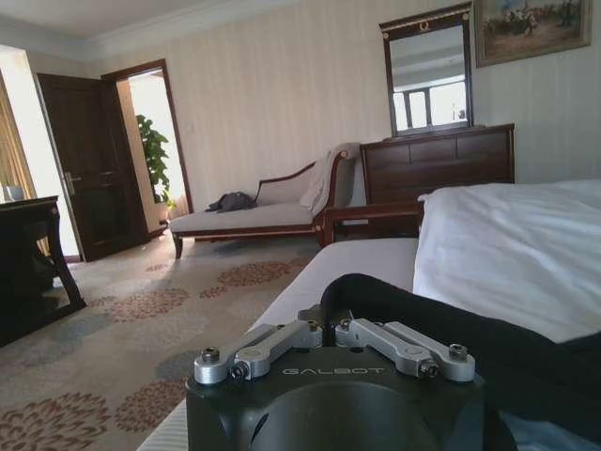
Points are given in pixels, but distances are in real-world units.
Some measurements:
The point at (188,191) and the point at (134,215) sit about 842 millimetres from each other.
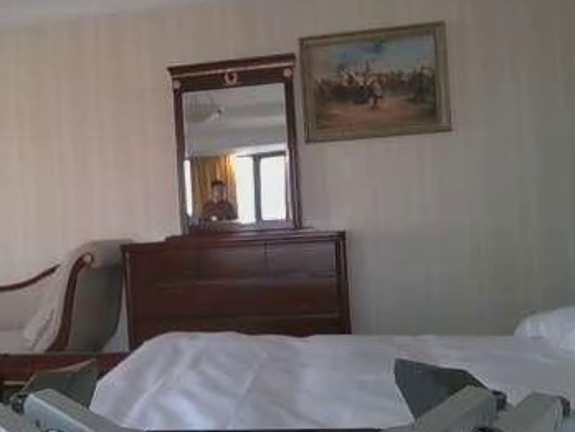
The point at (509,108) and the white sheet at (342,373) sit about 2755 millimetres from each other.
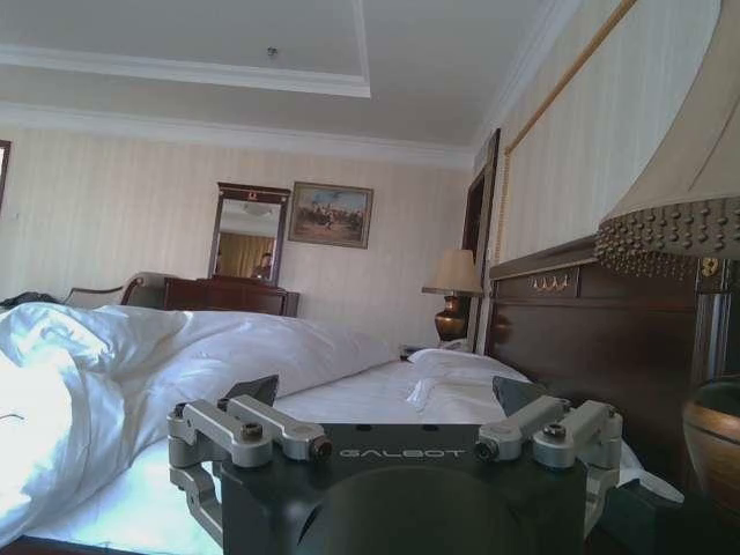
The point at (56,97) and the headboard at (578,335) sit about 5073 millimetres from each other.
